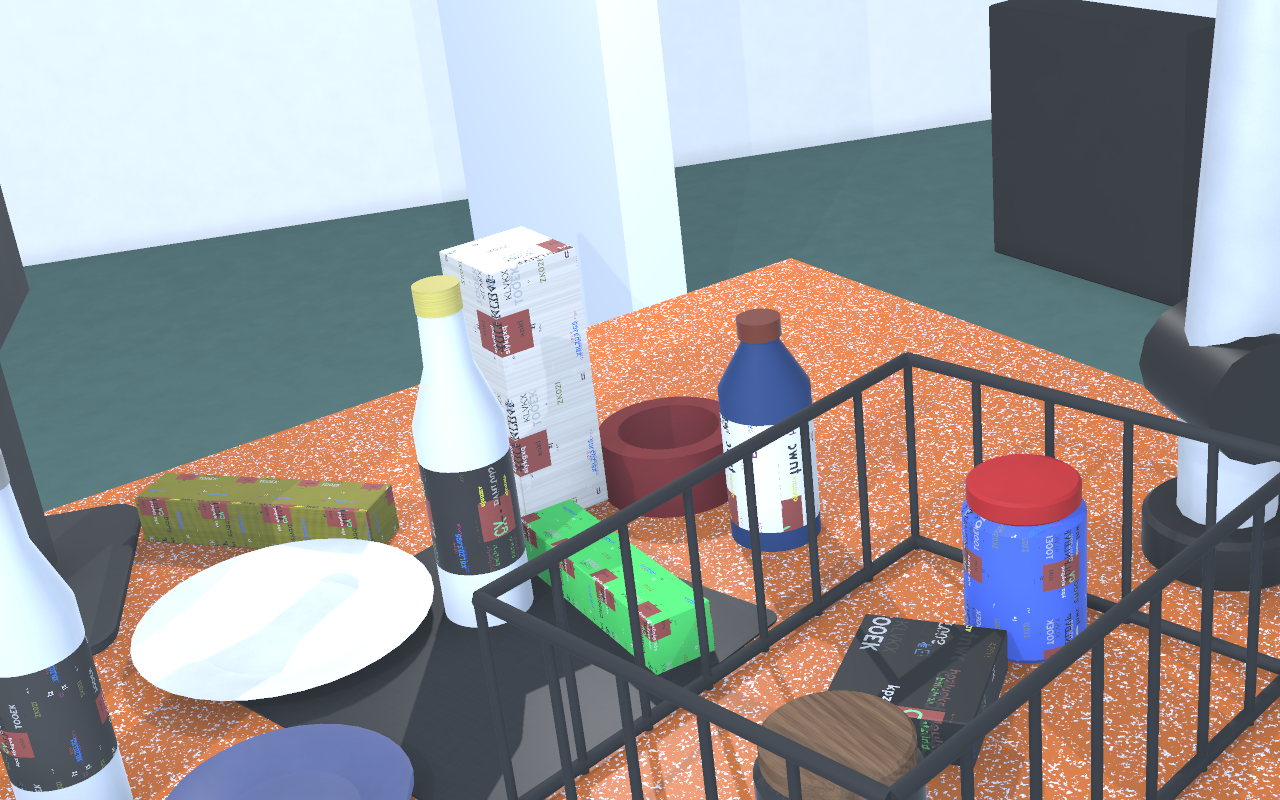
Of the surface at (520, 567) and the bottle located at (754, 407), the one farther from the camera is the bottle located at (754, 407).
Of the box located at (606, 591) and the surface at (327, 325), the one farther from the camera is the surface at (327, 325).
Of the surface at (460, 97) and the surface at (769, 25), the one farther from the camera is the surface at (769, 25).
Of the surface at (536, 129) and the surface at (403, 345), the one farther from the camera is the surface at (403, 345).
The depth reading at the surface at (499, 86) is 9.7 ft.
